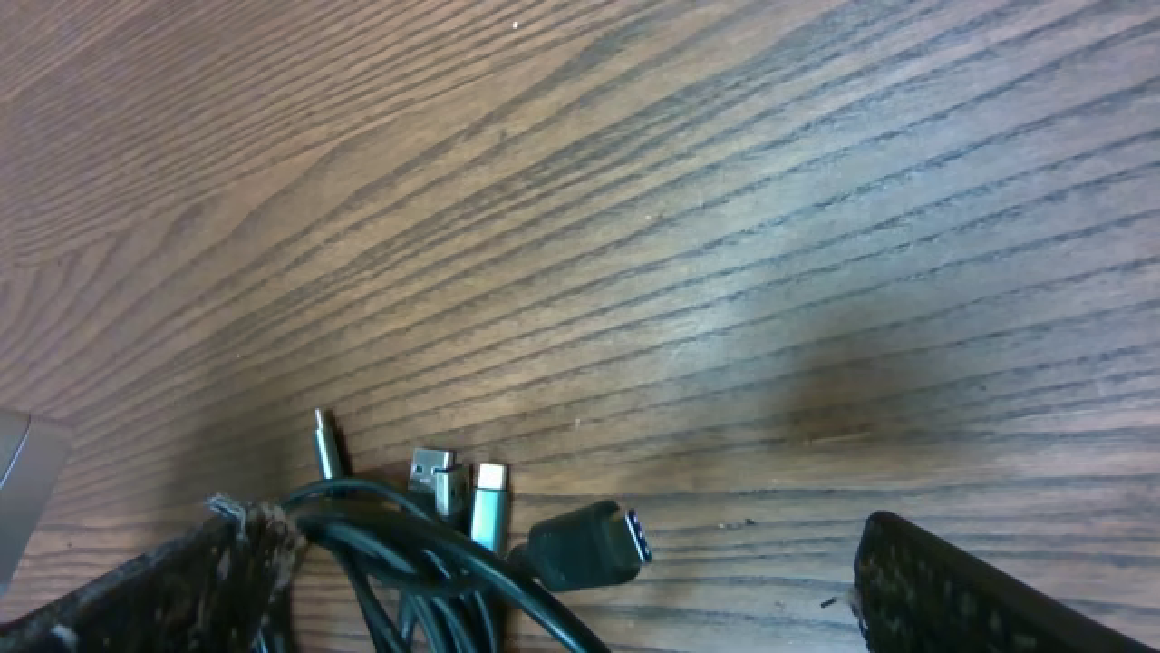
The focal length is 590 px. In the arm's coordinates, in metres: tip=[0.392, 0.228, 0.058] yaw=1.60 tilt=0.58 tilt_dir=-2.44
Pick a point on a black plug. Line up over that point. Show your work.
Black plug: pixel (586, 550)
Where the gripper would land: (576, 537)
Offset right in the picture: about 0.002 m
Offset up in the picture: about -0.002 m
Picture right, in the arm's axes = (cos(yaw), sin(yaw)) = (cos(1.60), sin(1.60)) = (-0.029, 1.000)
Picture up, in the arm's axes = (-sin(yaw), cos(yaw)) = (-1.000, -0.029)
Move = offset right * picture right + offset up * picture up = 0.002 * (-0.029, 1.000) + (-0.002) * (-1.000, -0.029) = (0.002, 0.002) m
Target = tip + move = (0.392, 0.228) + (0.002, 0.002) = (0.394, 0.230) m
Length of the move = sqrt(0.002^2 + 0.002^2) = 0.003 m
Lined up before moving (within 0.02 m)? 0.003 < 0.02, so yes
